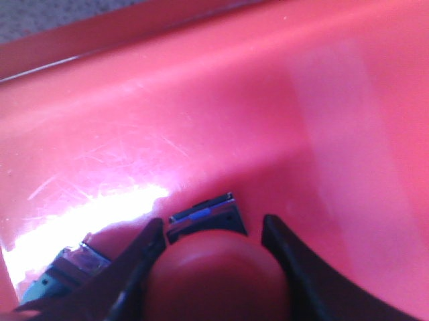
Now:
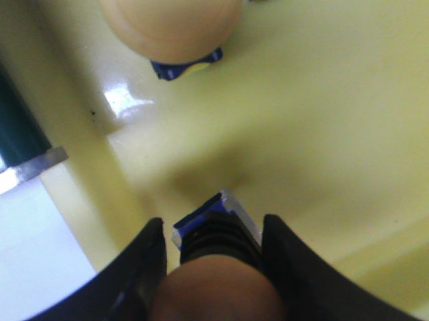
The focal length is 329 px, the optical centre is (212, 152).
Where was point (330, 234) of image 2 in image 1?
out of view
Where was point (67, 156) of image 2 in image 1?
out of view
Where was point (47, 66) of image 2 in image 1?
out of view
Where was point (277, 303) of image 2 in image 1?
on the gripper
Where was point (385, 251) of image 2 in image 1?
out of view
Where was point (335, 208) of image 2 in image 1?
out of view
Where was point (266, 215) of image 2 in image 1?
on the gripper
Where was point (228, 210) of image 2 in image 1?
moved
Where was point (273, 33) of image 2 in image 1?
out of view
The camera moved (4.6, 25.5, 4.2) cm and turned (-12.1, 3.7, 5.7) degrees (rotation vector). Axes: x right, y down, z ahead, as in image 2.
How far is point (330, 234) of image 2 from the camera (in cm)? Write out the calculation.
In image 1: out of view, so can't triangulate
Depth ≈ 19.1 cm
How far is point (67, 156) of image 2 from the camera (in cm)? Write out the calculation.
In image 1: out of view, so can't triangulate
Depth ≈ 11.4 cm
